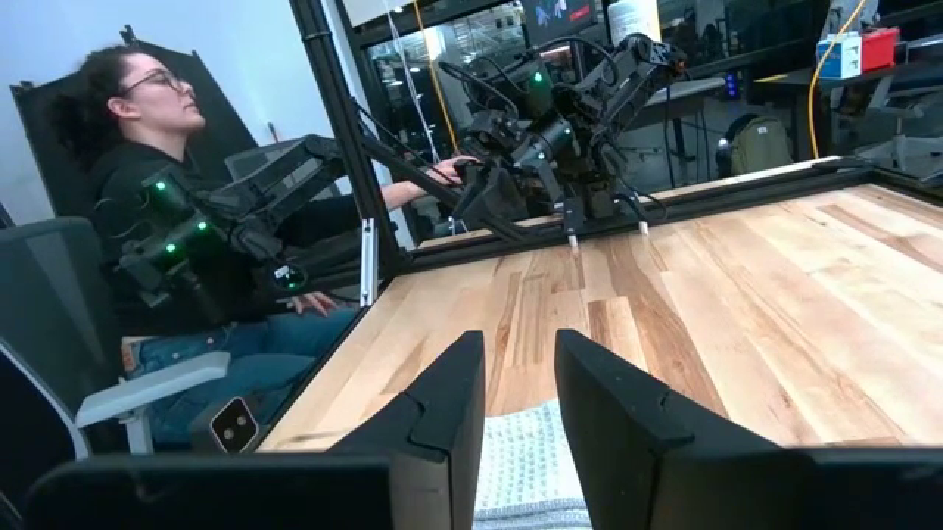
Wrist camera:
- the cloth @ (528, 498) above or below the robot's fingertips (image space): below
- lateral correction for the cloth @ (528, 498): right
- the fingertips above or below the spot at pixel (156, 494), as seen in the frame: above
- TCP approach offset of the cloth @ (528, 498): 13.0 cm
